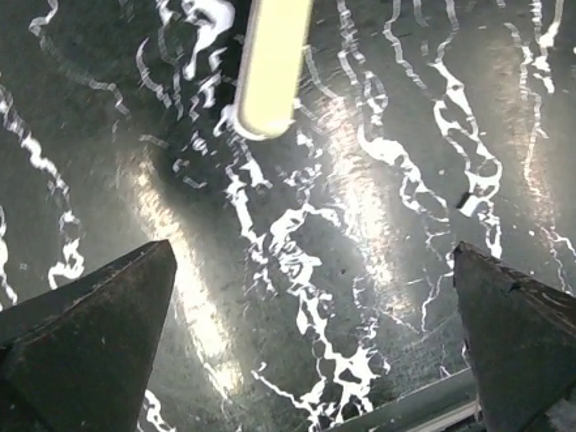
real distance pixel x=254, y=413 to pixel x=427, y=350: 0.13 m
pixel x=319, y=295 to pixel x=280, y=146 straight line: 0.10 m
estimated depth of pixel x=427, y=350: 0.37 m
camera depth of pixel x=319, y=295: 0.34 m
